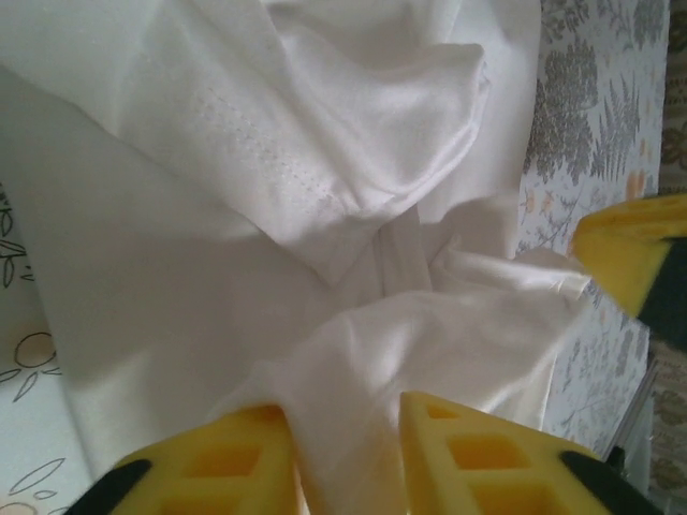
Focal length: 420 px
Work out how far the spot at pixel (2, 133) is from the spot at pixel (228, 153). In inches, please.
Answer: It's about 2.0 inches.
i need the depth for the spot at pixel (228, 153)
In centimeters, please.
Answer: The camera is 12.3 centimeters from the spot at pixel (228, 153).
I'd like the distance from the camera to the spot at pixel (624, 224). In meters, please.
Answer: About 0.182 meters from the camera.
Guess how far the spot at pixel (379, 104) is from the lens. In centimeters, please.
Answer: The depth is 15.6 centimeters.
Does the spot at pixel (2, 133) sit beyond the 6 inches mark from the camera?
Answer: nope
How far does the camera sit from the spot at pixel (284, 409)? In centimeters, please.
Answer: 7.8 centimeters.
